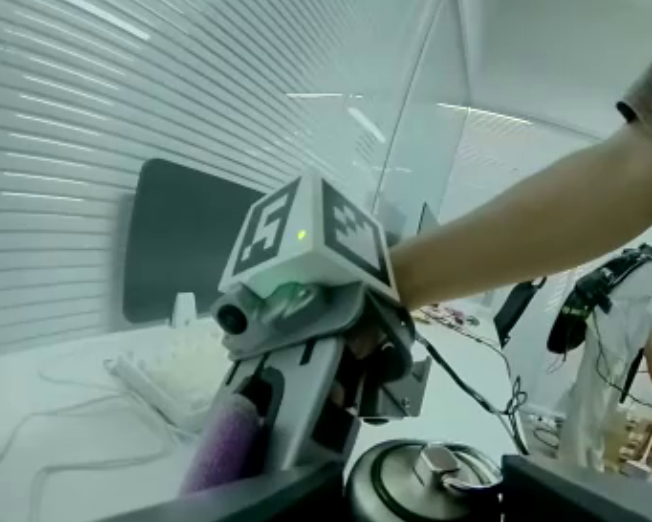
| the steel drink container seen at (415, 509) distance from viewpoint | 2.3 inches |
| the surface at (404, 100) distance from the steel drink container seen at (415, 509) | 52.4 inches |
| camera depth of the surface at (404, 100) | 44.6 inches |
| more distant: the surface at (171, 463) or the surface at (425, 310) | the surface at (425, 310) |
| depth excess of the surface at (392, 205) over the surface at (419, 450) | 48.8 inches |
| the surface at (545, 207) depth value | 6.2 inches |
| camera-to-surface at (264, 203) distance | 7.8 inches |
